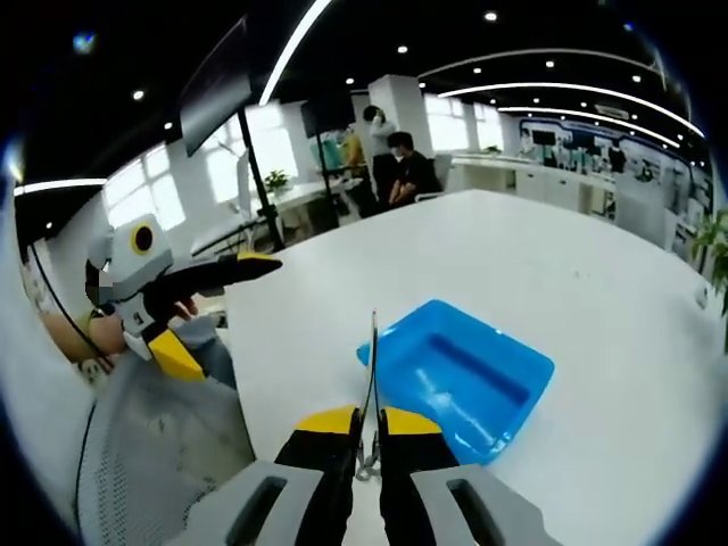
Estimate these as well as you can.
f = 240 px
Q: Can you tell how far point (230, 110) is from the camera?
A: Its depth is about 497 mm.
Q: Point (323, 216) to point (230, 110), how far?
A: About 2118 mm.
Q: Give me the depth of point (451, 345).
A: Estimated at 281 mm.
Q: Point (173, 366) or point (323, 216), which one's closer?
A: Point (173, 366), I think.
